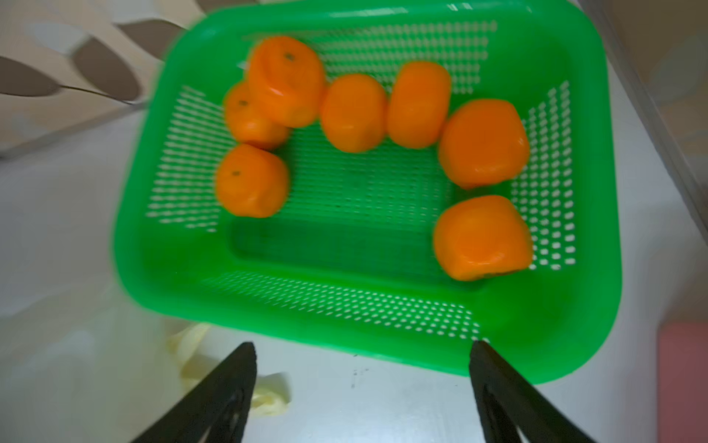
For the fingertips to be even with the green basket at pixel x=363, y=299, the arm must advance four inches.
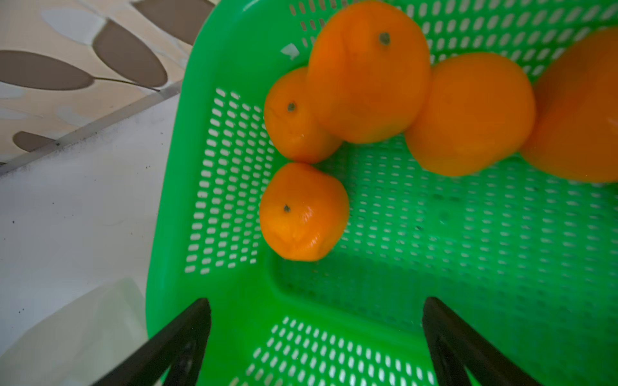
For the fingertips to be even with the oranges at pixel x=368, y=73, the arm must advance three inches.
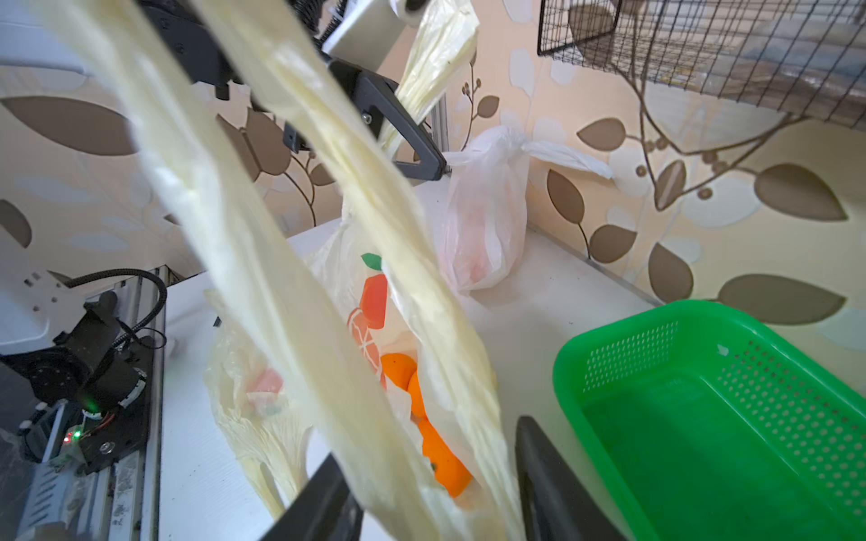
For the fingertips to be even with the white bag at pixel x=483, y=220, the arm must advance sixteen inches.
